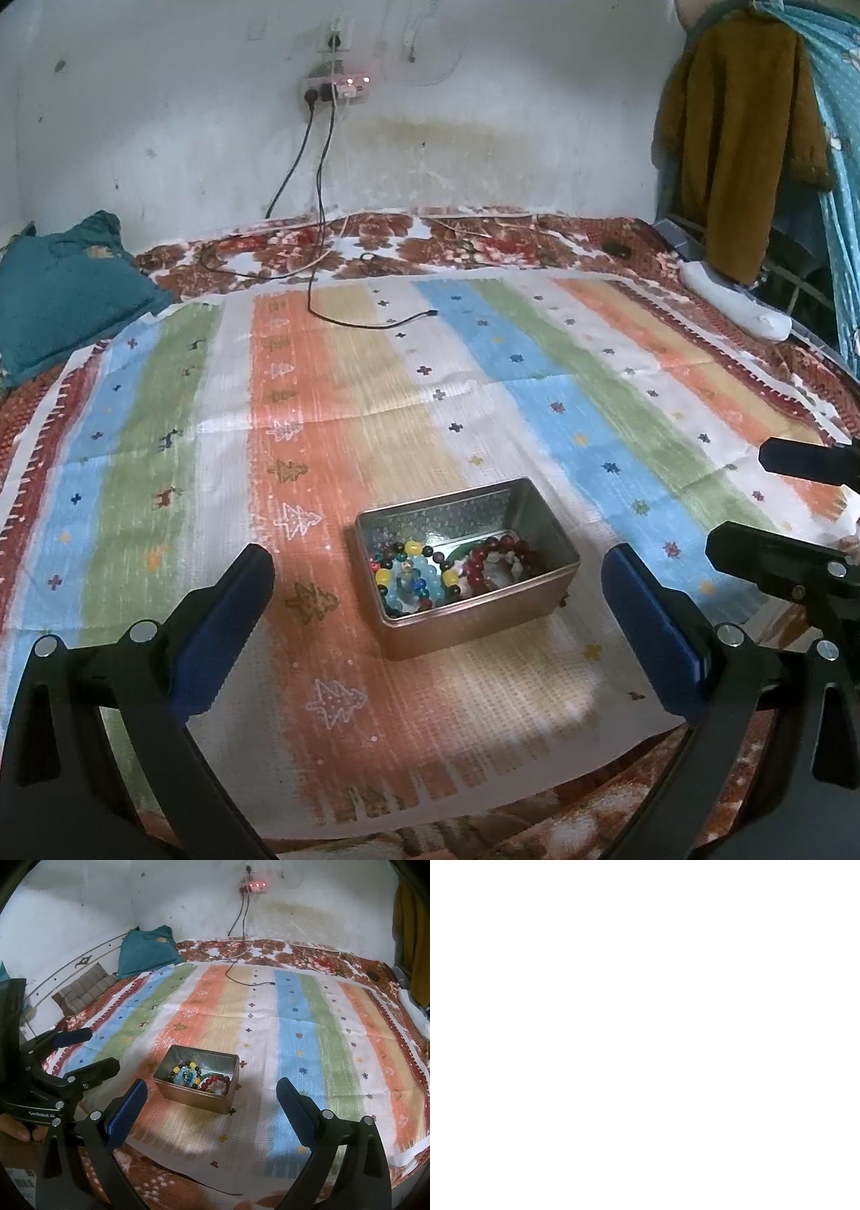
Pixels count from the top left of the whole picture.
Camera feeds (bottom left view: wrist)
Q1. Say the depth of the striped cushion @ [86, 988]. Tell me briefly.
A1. The striped cushion @ [86, 988] is at a depth of 67.2cm.

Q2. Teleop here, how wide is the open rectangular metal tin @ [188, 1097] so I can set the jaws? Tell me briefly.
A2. The open rectangular metal tin @ [188, 1097] measures 11.2cm across.

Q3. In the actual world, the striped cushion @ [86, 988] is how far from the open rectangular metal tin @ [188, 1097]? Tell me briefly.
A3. Between the striped cushion @ [86, 988] and the open rectangular metal tin @ [188, 1097], the distance is 84.7cm.

